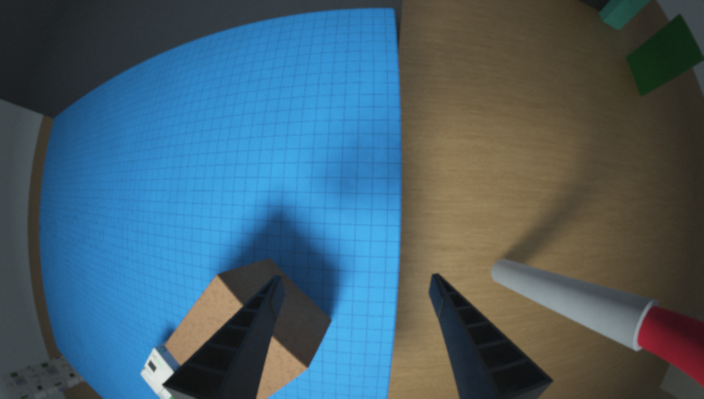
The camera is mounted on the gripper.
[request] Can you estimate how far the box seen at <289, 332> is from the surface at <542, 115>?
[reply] 116.9 cm
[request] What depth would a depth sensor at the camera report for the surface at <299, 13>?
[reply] 27.5 cm
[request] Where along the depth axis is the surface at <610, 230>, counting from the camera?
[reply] 72.7 cm
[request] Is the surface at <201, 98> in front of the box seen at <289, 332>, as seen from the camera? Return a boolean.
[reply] False
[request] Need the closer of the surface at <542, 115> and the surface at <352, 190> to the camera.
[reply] The surface at <352, 190>
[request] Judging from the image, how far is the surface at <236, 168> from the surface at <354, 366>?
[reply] 25.4 cm
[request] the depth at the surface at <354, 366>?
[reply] 23.0 cm
